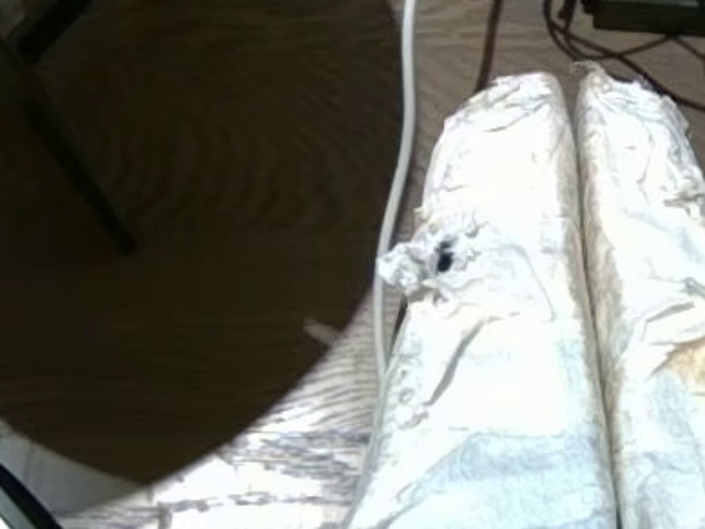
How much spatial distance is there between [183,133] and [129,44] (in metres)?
0.08

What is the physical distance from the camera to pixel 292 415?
72.5 cm

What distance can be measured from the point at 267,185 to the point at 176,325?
0.11 metres

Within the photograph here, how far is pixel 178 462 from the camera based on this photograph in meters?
0.72

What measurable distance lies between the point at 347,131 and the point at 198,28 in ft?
0.44

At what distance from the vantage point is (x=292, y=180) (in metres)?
0.77

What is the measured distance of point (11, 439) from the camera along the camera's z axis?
737mm

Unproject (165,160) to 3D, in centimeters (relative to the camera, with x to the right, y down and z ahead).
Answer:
(-12.3, -7.1, 78.8)

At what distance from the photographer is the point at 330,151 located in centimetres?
77.9

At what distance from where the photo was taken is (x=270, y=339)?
0.74 meters

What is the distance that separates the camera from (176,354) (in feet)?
2.44

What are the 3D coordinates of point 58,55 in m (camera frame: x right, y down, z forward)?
(-0.202, -0.146, 0.822)

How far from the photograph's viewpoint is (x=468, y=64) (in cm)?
76.5

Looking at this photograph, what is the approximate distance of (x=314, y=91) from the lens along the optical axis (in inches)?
31.32

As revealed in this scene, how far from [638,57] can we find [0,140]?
0.43 meters

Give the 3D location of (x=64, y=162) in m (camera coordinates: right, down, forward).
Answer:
(-0.175, -0.064, 0.732)
